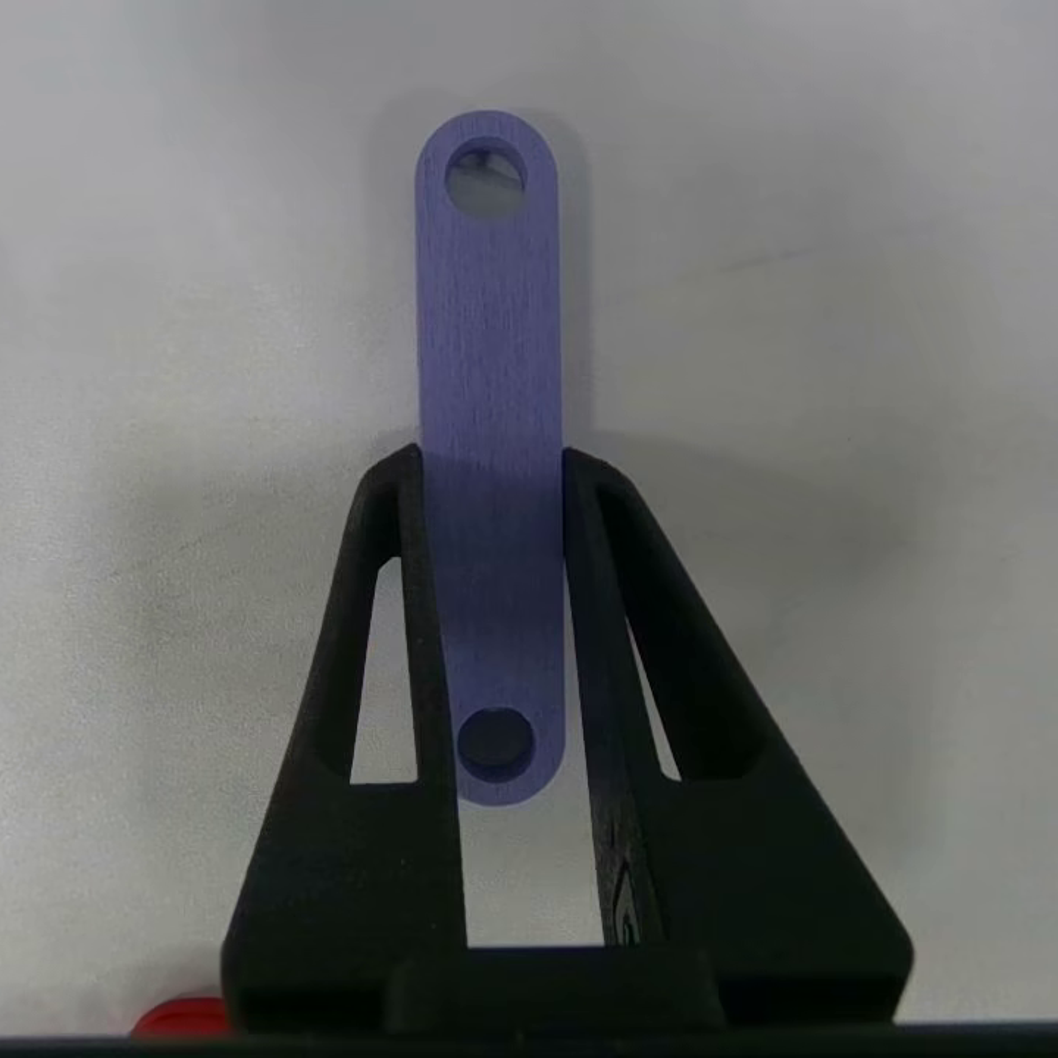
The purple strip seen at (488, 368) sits 11.4 cm from the camera.
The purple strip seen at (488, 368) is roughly 1.7 cm across.
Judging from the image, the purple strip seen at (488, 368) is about 8.6 cm long.
